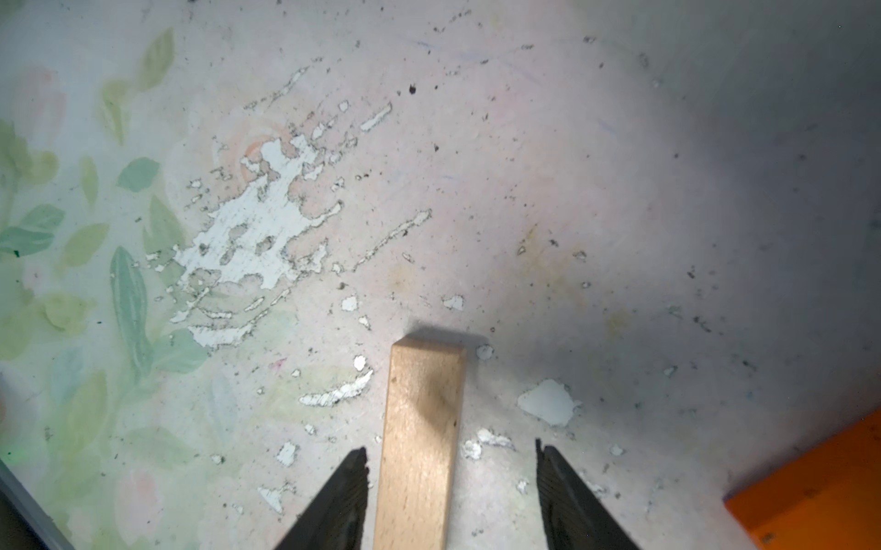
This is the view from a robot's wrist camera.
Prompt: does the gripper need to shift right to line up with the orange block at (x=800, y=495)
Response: Yes.

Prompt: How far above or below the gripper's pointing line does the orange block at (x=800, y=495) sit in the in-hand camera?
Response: Down 1.9 cm.

